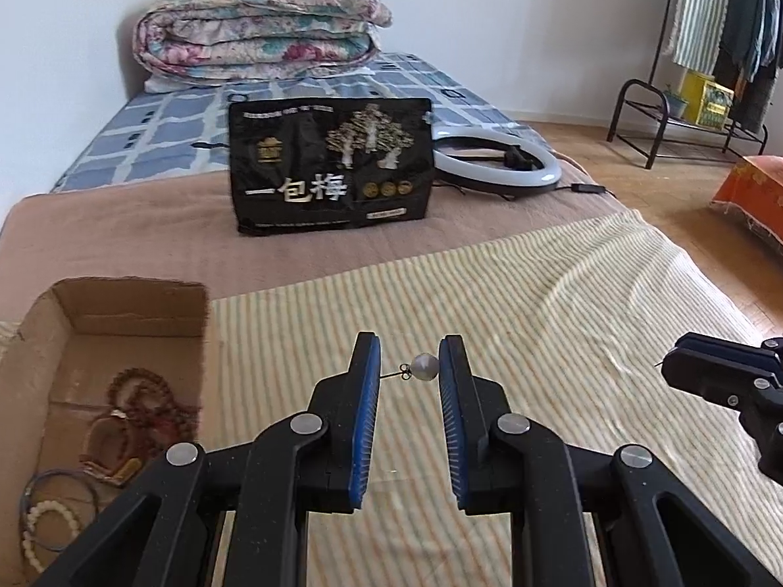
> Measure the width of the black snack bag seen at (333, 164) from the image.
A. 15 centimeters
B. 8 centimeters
A. 15 centimeters
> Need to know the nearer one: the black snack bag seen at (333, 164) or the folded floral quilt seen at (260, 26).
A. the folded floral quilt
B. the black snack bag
B. the black snack bag
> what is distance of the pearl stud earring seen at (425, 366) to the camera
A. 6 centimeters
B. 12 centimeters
B. 12 centimeters
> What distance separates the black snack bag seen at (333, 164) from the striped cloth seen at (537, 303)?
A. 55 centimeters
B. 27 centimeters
B. 27 centimeters
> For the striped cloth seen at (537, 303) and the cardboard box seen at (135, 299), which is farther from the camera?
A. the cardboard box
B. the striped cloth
B. the striped cloth
